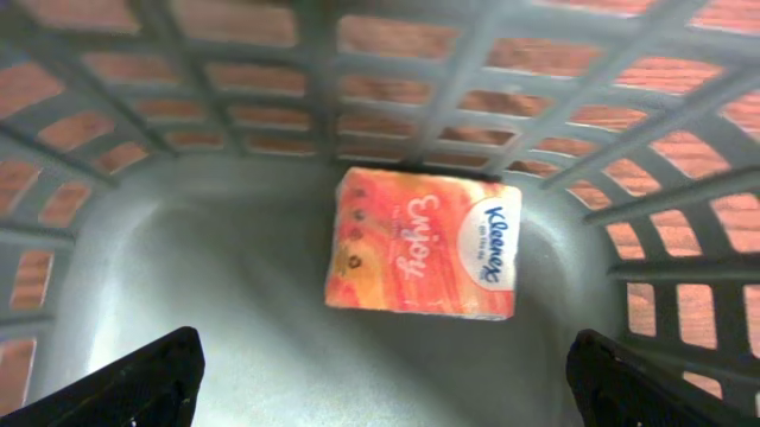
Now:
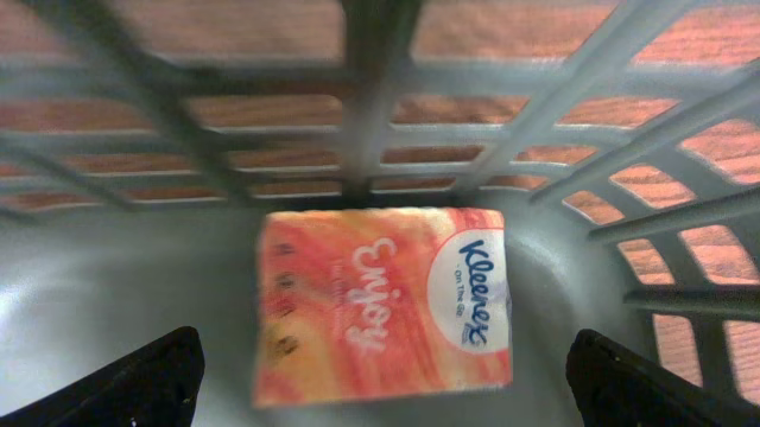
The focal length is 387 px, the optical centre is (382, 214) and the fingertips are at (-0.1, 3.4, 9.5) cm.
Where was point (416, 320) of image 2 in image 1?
[448, 259]
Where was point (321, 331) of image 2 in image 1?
[379, 255]
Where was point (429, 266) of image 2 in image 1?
[461, 220]
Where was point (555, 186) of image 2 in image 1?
[561, 175]
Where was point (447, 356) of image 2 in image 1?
[467, 288]
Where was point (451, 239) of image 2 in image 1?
[480, 202]
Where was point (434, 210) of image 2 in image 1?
[469, 181]
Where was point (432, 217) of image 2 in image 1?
[468, 185]
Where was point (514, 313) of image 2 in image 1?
[520, 272]
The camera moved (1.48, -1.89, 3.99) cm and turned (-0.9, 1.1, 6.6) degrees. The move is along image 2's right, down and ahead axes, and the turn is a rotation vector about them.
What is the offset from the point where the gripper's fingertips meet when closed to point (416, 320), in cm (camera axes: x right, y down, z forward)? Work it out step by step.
Match in image 1: (448, 259)
Lens distortion: small
Without the rotation = (448, 259) rotated by (0.9, -1.1, -6.6) degrees = (445, 245)
Shift in y = 245 - 320 = -75 px
Pixels from centre = 245 - 214 = 31 px
Depth = (focal length * move down - pixels from centre * move ahead) / shift = (387 * (-1.89) - 31 * 3.99) / (-75) = (-731.43 - 123.69) / (-75) = -855.12 / (-75) = 11.4 cm
Right of the camera = (x - centre x) * depth / focal length = (416 - 382) * 11.4 / 387 = 1.0 cm
Down from the camera = (y - centre y) * depth / focal length = (320 - 214) * 11.4 / 387 = 3.1 cm
Offset = (right, down, depth) - fingertips = (1.0, 3.1, 11.4) - (-0.1, 3.4, 9.5) = (1.1, -0.3, 1.9) cm
Would the fingertips close on that exact spot? no
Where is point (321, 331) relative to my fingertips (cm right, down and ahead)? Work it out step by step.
Match in image 1: (379, 255)
Lens distortion: small
Without the rotation = (379, 255) rotated by (0.9, -1.1, -6.6) degrees = (376, 249)
Shift in y = 249 - 331 = -82 px
Pixels from centre = 249 - 214 = 35 px
Depth = (focal length * move down - pixels from centre * move ahead) / shift = (387 * (-1.89) - 35 * 3.99) / (-82) = (-731.43 - 139.65) / (-82) = -871.08 / (-82) = 10.6 cm
Right of the camera = (x - centre x) * depth / focal length = (321 - 382) * 10.6 / 387 = -1.7 cm
Down from the camera = (y - centre y) * depth / focal length = (331 - 214) * 10.6 / 387 = 3.2 cm
Offset = (right, down, depth) - fingertips = (-1.7, 3.2, 10.6) - (-0.1, 3.4, 9.5) = (-1.6, -0.2, 1.1) cm
Would the fingertips close on that exact spot? maybe
